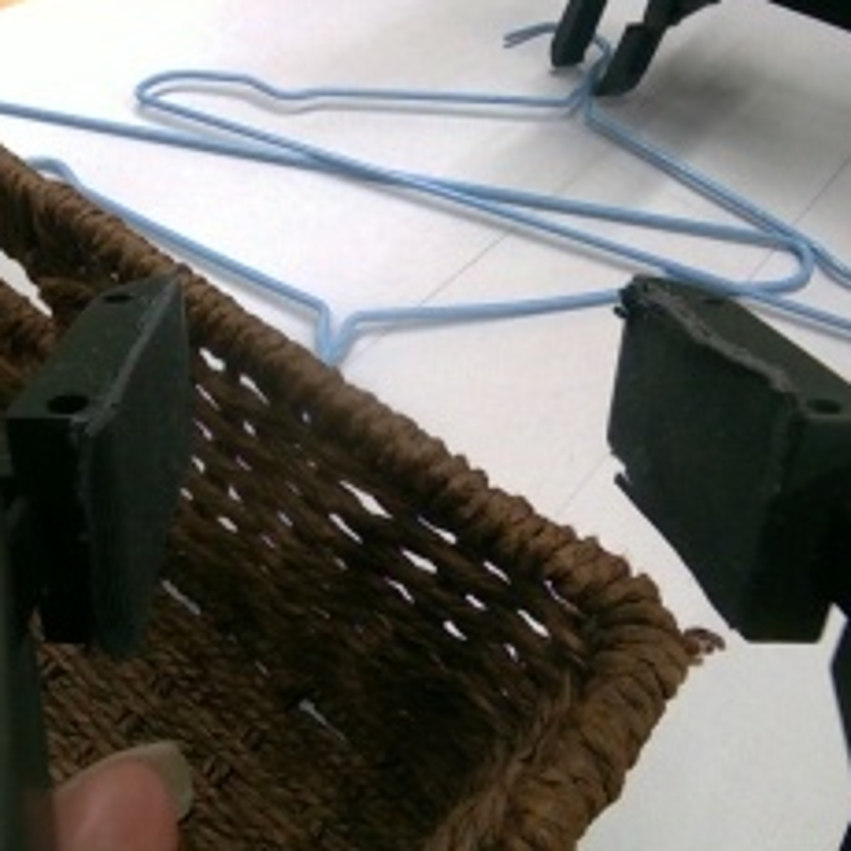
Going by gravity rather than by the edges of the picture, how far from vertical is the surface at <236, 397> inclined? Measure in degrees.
7 deg

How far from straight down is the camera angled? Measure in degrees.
38 deg

